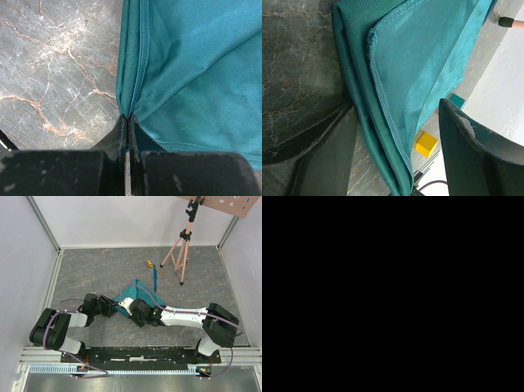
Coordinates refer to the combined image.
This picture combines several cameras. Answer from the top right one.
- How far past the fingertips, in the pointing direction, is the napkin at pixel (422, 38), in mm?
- Around 41mm.
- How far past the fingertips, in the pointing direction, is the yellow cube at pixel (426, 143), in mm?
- Around 88mm.
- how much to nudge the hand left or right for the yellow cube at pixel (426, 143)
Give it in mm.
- 45mm right.
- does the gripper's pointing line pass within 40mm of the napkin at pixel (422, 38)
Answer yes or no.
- Yes.
